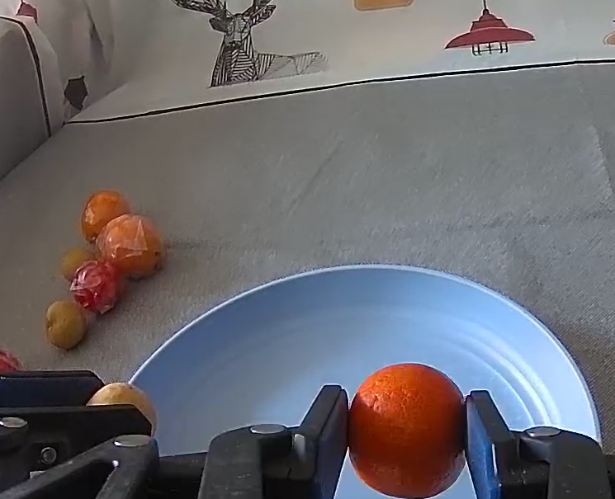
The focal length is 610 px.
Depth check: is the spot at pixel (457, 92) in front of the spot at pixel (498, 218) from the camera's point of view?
no

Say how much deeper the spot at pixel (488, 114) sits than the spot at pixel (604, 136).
6.0cm

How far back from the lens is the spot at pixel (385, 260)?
33.2cm

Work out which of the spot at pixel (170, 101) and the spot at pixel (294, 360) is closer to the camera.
the spot at pixel (294, 360)

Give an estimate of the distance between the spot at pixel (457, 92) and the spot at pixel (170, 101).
28.5cm

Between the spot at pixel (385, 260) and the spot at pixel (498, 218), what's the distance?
6.7cm

